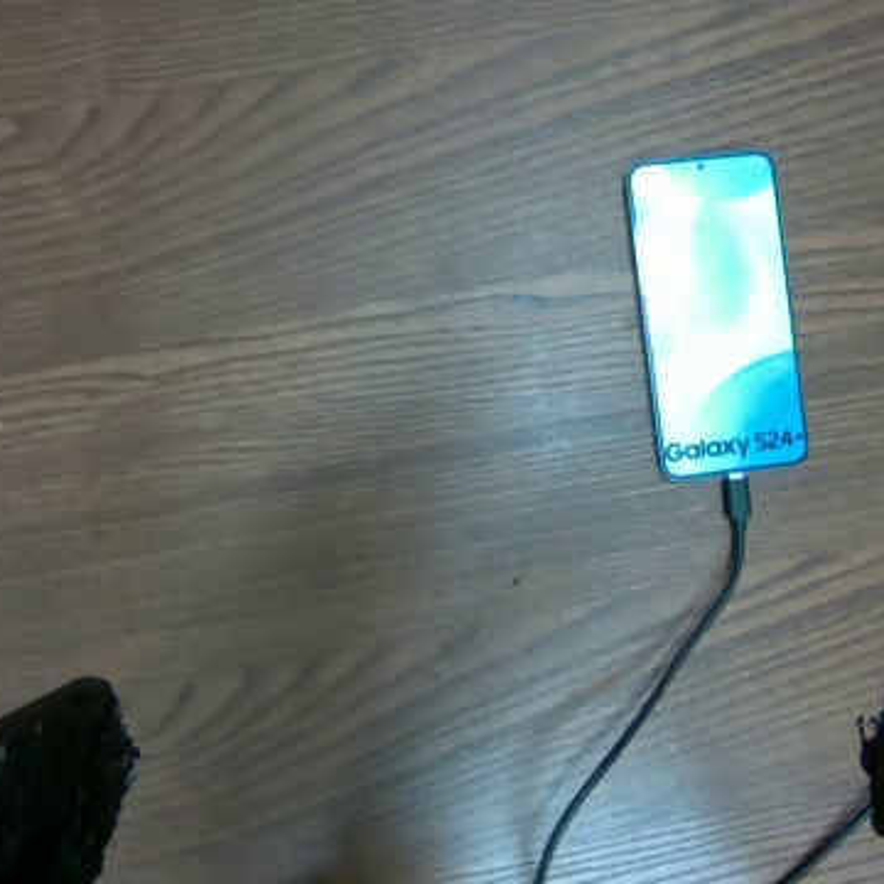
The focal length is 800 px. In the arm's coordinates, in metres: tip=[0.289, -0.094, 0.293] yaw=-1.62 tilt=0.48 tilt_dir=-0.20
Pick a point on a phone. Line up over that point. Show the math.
Phone: at (701, 197)
Where the gripper would land: (462, 523)
Gap right in the image ≈ 0.116 m
Gap up in the image ≈ 0.163 m
Image right, in the arm's axes = (cos(yaw), sin(yaw)) = (cos(-1.62), sin(-1.62)) = (-0.049, -0.999)
Image up, in the arm's axes = (-sin(yaw), cos(yaw)) = (0.999, -0.049)
Move = gap right × image right + gap up × image up = 0.116 × (-0.049, -0.999) + 0.163 × (0.999, -0.049) = (0.157, -0.124) m
Target = tip + move = (0.289, -0.094) + (0.157, -0.124) = (0.446, -0.218) m
Distance to move = √(0.157² + (-0.124)²) = 0.200 m
Lined up to begin with (within 0.02 m)? 0.200 ≥ 0.02, so no
